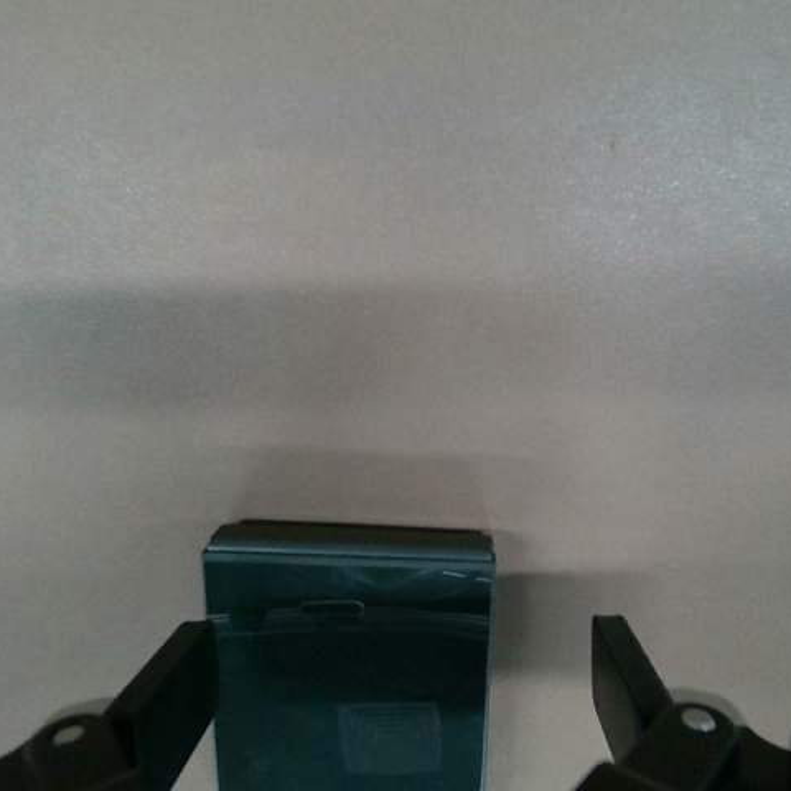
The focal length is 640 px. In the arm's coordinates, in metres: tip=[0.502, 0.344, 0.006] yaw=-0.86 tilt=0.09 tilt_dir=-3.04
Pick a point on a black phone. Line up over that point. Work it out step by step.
Black phone: at (353, 659)
Where the gripper would land: (405, 630)
Offset right in the image ≈ -0.010 m
Offset up in the image ≈ 0.004 m
Image right, in the arm's axes = (cos(yaw), sin(yaw)) = (cos(-0.86), sin(-0.86)) = (0.652, -0.758)
Image up, in the arm's axes = (-sin(yaw), cos(yaw)) = (0.758, 0.652)
Move = offset right * image right + offset up * image up = -0.010 * (0.652, -0.758) + 0.004 * (0.758, 0.652) = (-0.003, 0.010) m
New position = tip + move = (0.502, 0.344) + (-0.003, 0.010) = (0.499, 0.354) m
Distance to move = sqrt((-0.003)^2 + 0.010^2) = 0.010 m
Lined up before the move (within 0.02 m)? 0.010 < 0.02, so yes
